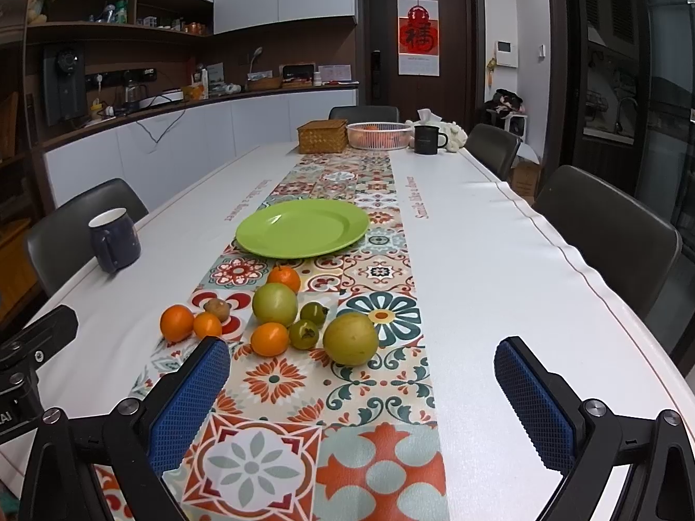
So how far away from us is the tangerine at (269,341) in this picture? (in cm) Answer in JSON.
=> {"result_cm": 28.2}
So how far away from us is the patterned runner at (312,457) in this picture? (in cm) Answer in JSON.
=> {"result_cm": 20.0}
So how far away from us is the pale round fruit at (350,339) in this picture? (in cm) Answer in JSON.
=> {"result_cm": 26.5}
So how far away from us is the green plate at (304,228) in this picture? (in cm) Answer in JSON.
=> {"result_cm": 54.1}
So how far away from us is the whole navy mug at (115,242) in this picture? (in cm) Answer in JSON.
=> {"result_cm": 41.0}
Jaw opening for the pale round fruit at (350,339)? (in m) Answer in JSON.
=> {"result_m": 0.047}
